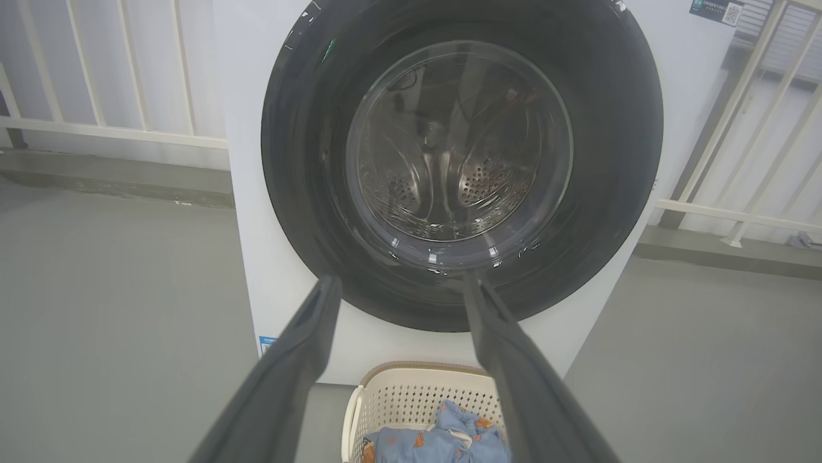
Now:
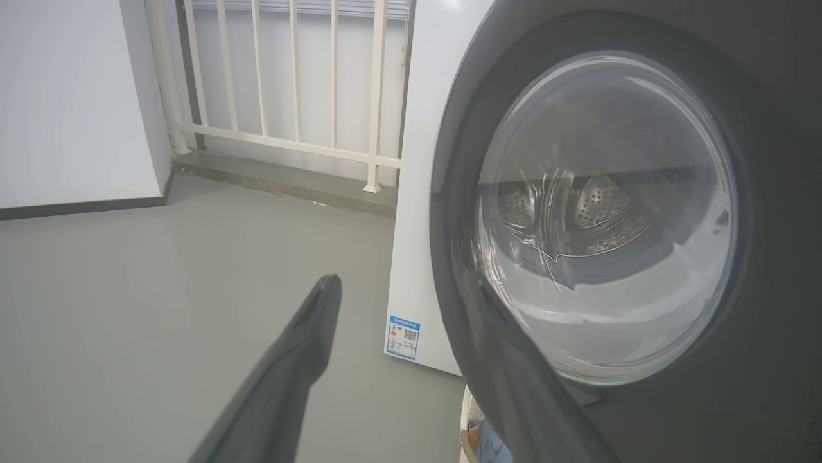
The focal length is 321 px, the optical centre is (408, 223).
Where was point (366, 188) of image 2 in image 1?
hidden
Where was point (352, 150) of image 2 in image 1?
[219, 137]
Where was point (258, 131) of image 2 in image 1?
[91, 120]
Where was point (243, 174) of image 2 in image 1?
[77, 176]
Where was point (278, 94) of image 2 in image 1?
[110, 72]
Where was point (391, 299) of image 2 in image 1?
[254, 317]
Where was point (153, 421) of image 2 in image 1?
out of view
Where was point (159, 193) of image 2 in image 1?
out of view
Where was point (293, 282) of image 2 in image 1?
[145, 306]
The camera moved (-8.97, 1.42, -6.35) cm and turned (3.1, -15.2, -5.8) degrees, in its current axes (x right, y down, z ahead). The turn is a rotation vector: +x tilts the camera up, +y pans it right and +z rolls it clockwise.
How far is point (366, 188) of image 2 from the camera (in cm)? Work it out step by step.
In image 1: hidden, so can't triangulate
Depth ~ 138.0 cm
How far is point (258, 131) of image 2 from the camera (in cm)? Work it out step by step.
In image 1: (91, 120)
Lens distortion: too large to triangulate
Depth ~ 140.3 cm
